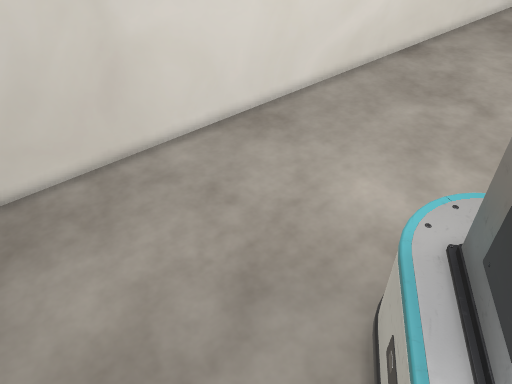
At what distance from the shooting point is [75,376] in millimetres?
694

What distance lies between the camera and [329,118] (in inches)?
49.01

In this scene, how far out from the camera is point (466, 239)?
50.2cm

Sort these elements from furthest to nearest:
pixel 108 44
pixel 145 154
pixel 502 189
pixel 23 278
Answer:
pixel 145 154
pixel 108 44
pixel 23 278
pixel 502 189

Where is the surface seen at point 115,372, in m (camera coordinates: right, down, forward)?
(-0.224, 0.287, 0.698)

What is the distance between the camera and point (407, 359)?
0.460 m

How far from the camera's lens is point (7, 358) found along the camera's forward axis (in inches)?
28.29

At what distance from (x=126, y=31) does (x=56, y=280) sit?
537 millimetres

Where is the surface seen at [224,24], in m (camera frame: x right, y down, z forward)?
(-0.078, -0.414, 1.085)

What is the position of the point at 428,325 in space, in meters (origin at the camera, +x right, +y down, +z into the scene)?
(0.182, 0.141, 0.462)

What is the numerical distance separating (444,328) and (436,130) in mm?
848

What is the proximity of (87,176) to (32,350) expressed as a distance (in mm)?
455

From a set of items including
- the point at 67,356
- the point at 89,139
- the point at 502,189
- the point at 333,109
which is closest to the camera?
the point at 502,189

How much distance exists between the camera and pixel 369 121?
1.230 meters

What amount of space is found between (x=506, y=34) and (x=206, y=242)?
1477 millimetres

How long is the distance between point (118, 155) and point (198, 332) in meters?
0.548

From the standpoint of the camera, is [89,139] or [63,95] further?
[89,139]

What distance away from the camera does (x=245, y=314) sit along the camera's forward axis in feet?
2.538

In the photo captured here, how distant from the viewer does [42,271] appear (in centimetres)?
85.2

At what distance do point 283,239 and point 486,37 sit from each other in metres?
1.290

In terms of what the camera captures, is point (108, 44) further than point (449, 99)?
No

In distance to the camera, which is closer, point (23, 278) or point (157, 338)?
point (157, 338)

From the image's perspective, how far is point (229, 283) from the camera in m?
0.824
